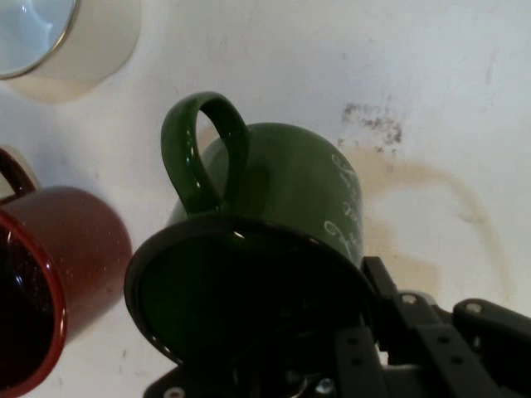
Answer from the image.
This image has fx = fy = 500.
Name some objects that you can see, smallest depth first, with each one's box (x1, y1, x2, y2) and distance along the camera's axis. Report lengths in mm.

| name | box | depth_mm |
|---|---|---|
| white mug | [0, 0, 141, 81] | 230 |
| dark red mug | [0, 149, 131, 398] | 242 |

